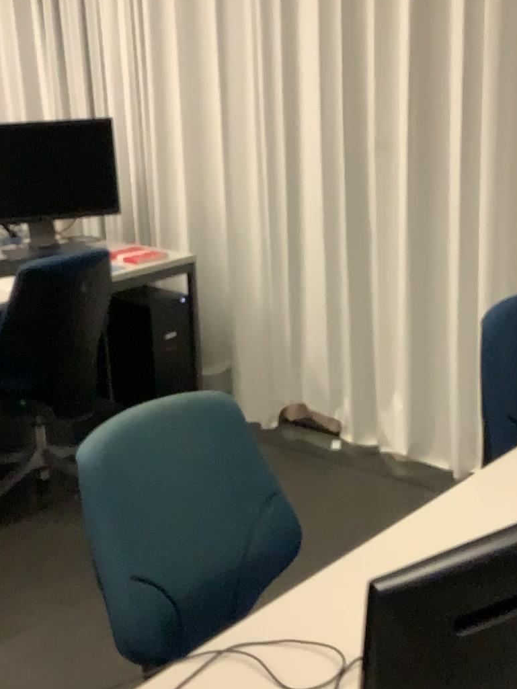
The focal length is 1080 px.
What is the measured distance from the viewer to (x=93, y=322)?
3.52 m

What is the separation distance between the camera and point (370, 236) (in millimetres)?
3738

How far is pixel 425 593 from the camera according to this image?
83 cm

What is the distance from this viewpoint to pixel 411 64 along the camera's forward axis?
3.45 meters

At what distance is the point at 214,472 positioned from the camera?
71.5 inches

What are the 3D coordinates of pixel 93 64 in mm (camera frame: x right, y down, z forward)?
(-673, -1141, 4433)

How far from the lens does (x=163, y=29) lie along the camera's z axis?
4.17 m

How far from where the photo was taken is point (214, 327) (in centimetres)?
437

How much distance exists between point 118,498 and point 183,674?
13.4 inches

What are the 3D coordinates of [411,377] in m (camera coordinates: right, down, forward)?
(0.53, 0.12, 3.77)

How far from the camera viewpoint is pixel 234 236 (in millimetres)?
4180

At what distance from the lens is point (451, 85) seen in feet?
11.1

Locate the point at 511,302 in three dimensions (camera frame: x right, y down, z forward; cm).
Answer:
(55, -9, 232)
